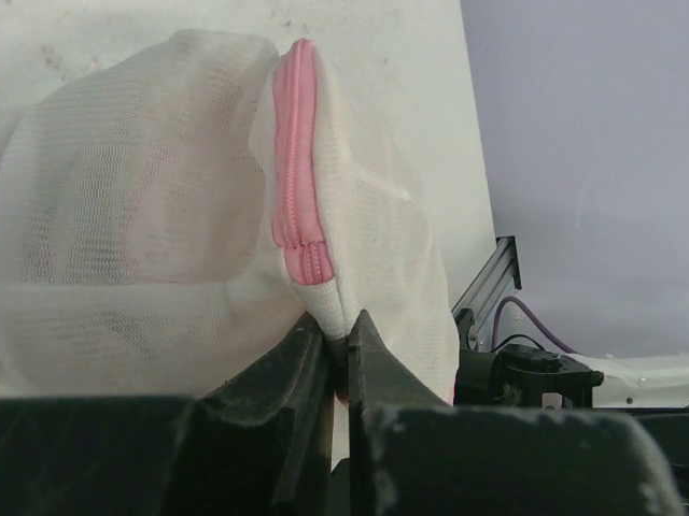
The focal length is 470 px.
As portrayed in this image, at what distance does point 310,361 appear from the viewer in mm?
97

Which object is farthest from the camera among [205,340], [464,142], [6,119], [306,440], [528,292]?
[528,292]

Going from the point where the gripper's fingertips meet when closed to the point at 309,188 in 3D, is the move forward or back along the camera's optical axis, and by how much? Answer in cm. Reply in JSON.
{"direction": "back", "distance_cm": 2.6}

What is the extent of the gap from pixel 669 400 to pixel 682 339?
295 millimetres

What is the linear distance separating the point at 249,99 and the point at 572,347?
0.73 m

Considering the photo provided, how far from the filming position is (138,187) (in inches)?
5.76

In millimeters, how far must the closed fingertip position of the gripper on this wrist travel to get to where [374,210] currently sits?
36

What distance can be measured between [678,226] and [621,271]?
9.4cm

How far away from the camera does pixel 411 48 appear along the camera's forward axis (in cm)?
46.4

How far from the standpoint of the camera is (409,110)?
0.46m

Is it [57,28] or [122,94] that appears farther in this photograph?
[57,28]

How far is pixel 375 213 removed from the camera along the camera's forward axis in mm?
146

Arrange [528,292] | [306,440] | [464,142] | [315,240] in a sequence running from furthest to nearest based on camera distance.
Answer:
1. [528,292]
2. [464,142]
3. [315,240]
4. [306,440]

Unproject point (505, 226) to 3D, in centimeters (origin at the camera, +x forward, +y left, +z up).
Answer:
(71.1, -24.8, 4.9)

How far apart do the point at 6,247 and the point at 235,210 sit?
0.08 meters

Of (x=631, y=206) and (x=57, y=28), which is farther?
(x=631, y=206)

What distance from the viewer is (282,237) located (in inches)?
4.71

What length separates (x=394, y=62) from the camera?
1.435ft

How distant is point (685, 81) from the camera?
1.718 feet

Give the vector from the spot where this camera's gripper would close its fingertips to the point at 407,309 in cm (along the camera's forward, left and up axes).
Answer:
(1.6, -2.4, 0.1)

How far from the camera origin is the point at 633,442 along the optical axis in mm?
31

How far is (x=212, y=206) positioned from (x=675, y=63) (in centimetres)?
59.9

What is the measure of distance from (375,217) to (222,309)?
5.4 cm

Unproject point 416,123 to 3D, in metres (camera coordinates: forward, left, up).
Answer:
(0.472, -0.073, 0.137)

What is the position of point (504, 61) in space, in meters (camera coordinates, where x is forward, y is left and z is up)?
(0.614, -0.213, 0.261)

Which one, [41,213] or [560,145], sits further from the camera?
[560,145]

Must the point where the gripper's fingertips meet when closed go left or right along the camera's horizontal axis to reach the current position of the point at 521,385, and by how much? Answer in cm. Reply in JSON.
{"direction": "right", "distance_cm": 16.3}
